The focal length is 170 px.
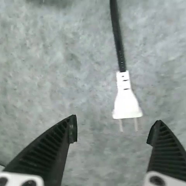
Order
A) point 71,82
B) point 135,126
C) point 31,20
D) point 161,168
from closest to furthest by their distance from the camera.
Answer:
point 161,168 < point 31,20 < point 71,82 < point 135,126

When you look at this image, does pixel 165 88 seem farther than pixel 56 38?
Yes

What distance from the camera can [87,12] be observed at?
12.3 centimetres

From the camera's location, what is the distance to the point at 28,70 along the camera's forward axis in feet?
0.469

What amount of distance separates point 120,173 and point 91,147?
2.07 inches

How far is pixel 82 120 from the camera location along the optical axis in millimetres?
166

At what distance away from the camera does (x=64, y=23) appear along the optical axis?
12.6 cm

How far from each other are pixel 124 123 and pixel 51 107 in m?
0.072

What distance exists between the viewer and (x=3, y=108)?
159mm

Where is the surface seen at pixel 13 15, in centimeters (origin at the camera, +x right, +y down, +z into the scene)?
(-5.6, -5.5, 12.4)

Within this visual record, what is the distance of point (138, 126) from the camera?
171 mm

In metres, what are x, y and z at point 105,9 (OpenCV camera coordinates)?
(0.009, -0.058, 0.123)

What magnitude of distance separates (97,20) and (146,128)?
0.363 feet

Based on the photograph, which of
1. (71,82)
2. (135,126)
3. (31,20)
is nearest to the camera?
(31,20)

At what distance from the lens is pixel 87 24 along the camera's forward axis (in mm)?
127

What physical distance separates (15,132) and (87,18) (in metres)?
0.127

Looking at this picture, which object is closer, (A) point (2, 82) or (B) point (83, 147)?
(A) point (2, 82)

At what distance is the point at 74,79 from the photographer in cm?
14.6

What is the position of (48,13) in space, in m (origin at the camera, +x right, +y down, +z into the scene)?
(-0.032, -0.056, 0.124)

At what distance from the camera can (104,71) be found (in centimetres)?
14.3

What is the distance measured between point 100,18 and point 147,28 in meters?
0.035

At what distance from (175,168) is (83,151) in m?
0.117

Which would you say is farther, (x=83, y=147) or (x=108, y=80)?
(x=83, y=147)
